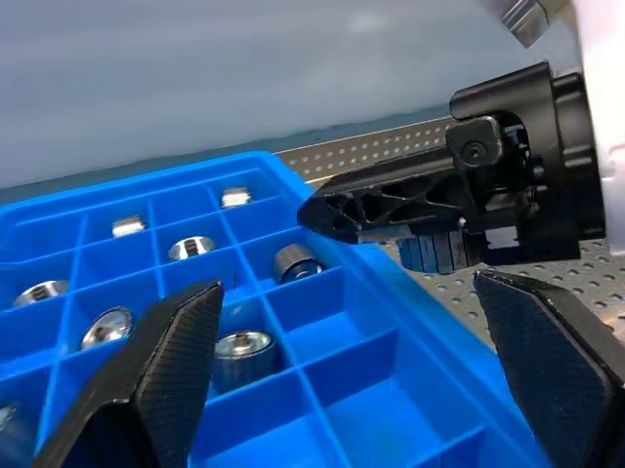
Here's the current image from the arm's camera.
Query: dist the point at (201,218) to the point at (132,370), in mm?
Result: 198 millimetres.
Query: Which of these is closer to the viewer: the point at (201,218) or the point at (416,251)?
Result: The point at (416,251).
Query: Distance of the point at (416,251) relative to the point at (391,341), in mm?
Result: 51 millimetres.
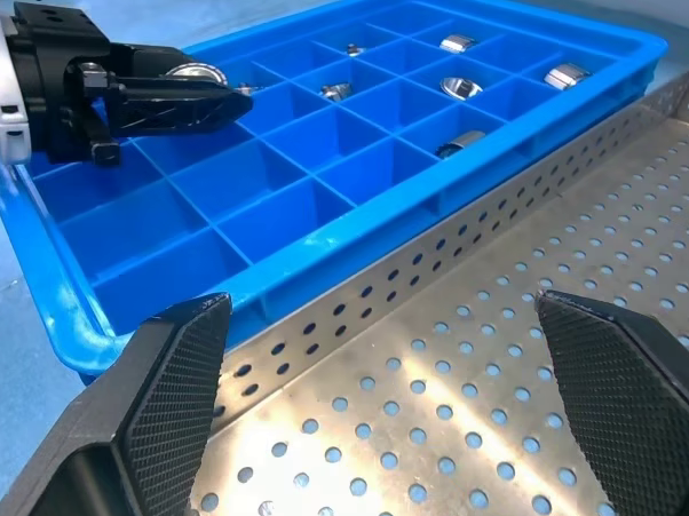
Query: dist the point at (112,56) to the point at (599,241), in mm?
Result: 290 millimetres.
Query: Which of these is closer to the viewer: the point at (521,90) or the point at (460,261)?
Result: The point at (460,261).
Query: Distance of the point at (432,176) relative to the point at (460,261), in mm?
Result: 62 millimetres.
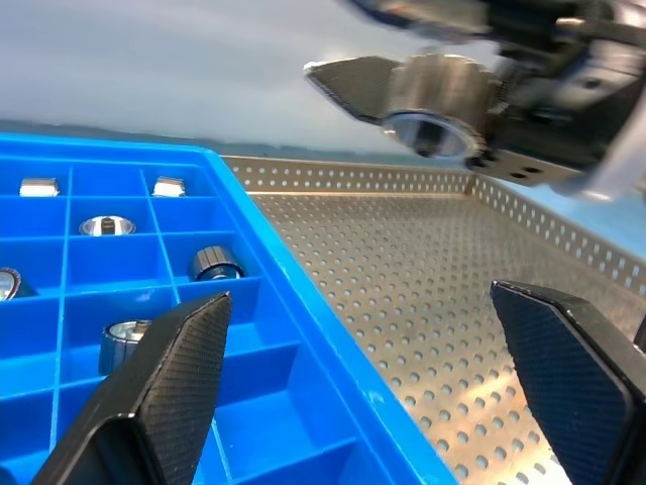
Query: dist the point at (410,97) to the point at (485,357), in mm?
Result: 259 millimetres.
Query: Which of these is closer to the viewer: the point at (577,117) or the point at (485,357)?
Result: The point at (577,117).
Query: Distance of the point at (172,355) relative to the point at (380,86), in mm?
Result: 128 millimetres.
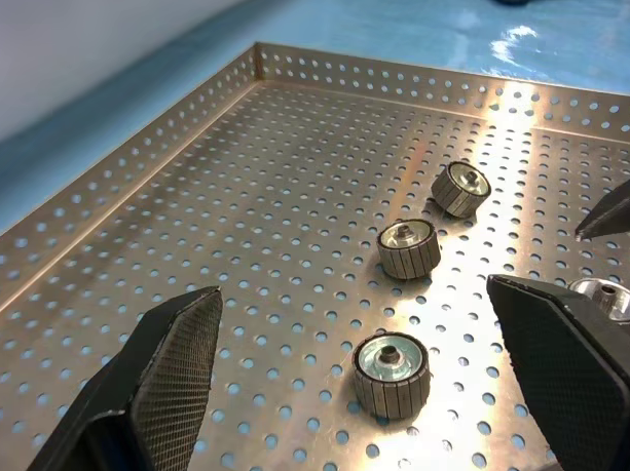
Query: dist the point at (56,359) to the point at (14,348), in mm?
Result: 29 millimetres.
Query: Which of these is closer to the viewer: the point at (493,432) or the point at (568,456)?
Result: The point at (568,456).
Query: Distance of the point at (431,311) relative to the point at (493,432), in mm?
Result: 72 millimetres.
